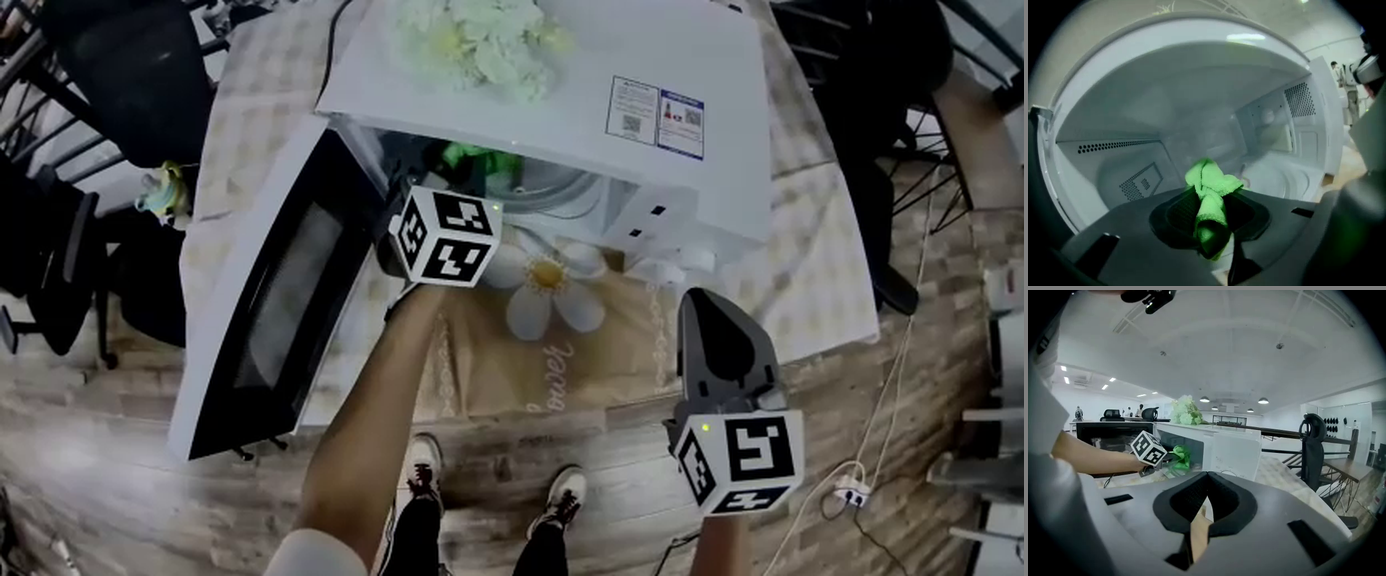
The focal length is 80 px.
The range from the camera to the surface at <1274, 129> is 0.18 m.
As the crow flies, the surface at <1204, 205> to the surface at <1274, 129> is 0.23 m.
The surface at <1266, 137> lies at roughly 0.22 m from the camera.
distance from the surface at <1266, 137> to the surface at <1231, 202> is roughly 0.21 m
